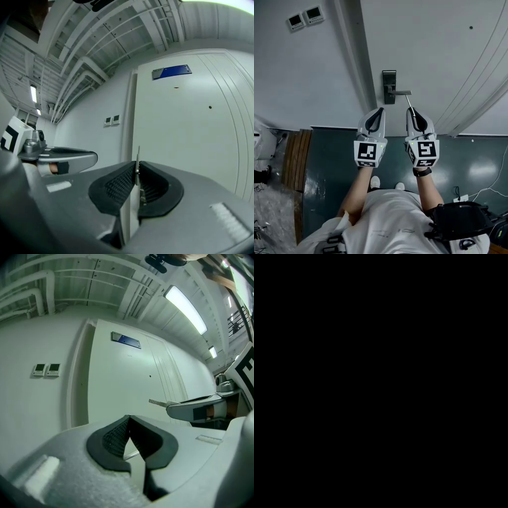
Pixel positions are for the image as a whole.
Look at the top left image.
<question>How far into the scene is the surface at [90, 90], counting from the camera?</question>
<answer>1387 mm.</answer>
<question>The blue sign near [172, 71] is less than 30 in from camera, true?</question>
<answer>Yes.</answer>
